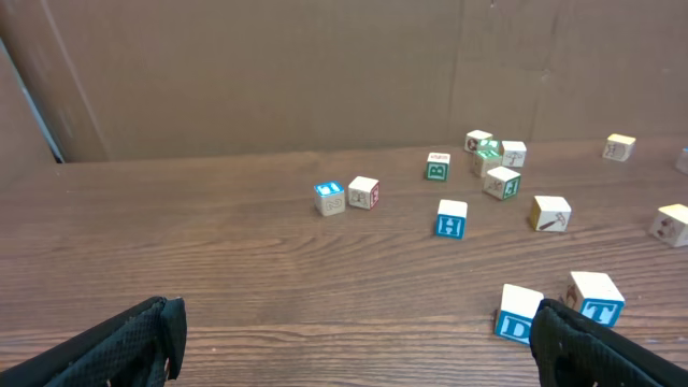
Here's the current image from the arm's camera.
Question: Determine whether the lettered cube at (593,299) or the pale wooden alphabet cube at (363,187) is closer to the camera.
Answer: the lettered cube

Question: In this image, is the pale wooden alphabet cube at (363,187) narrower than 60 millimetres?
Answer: Yes

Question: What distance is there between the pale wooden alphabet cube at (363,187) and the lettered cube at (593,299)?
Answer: Around 25.8 centimetres.

